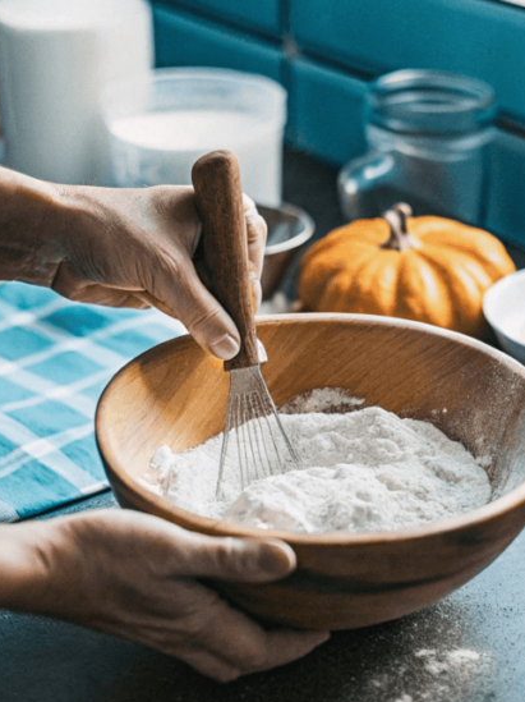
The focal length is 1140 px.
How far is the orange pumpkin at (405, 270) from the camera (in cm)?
104.5
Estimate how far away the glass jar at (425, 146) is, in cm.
121.9
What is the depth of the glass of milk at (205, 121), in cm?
126.5
